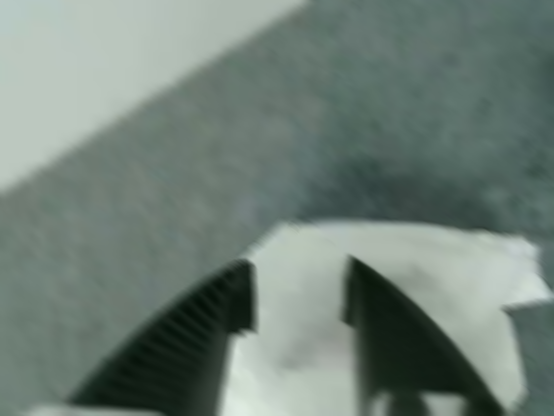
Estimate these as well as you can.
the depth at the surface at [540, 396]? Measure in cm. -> 27.6
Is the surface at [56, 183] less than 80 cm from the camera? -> yes
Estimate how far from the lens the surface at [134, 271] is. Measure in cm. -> 36.7
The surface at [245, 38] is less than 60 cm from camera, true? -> yes
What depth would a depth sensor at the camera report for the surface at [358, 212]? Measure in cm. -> 34.8
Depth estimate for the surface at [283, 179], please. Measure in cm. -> 37.4
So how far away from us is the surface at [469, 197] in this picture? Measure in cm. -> 33.4
